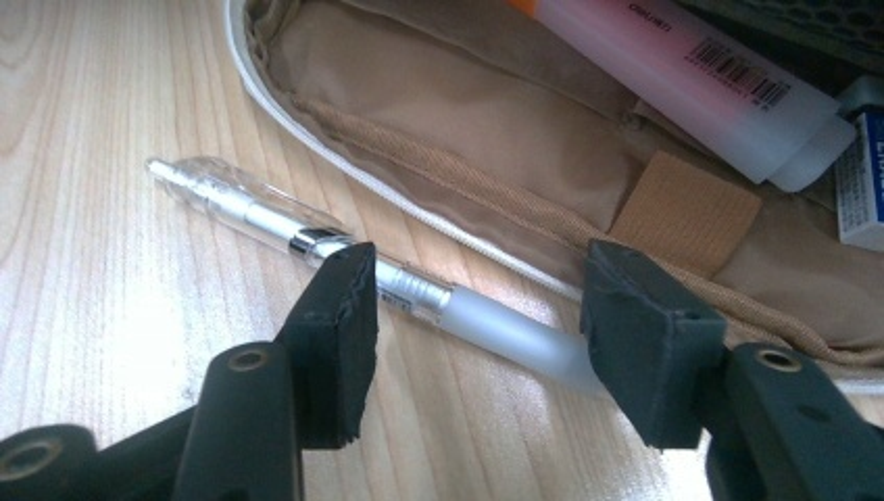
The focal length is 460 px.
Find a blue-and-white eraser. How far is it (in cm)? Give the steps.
Pixel: (860, 178)
Edges: (858, 115), (858, 247)
Apparent span = 247 - 115 = 132 px
Real span ≈ 3.1 cm
Distance from the camera = focal length * real span / apparent span = 460 * 3.1 / 132 = 10.8 cm
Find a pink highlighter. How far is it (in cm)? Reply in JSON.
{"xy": [689, 72], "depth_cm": 10.7}
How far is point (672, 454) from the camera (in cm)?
10.2
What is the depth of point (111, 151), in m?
0.14
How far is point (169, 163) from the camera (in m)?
0.14
